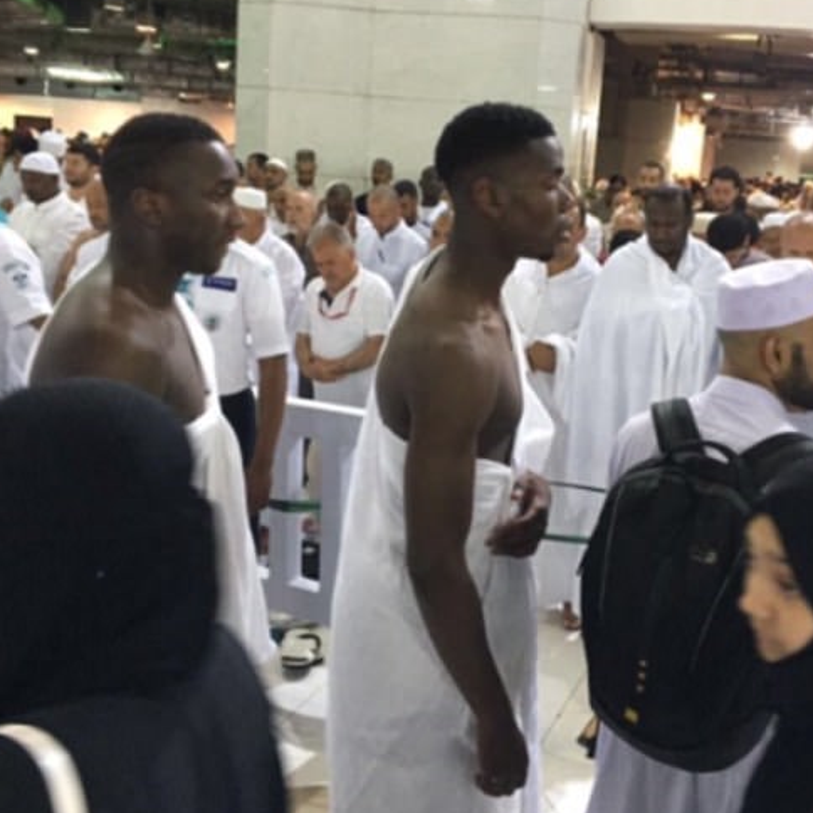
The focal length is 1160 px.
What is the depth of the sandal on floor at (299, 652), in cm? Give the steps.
Edge pixels: (299, 627), (299, 678)
Physical span ≈ 19.2 cm
Span in the image = 678 - 627 = 51 px
Distance from the camera = focal length · physical span / span in the image = 1160 · 19.2 / 51 = 436.7 cm
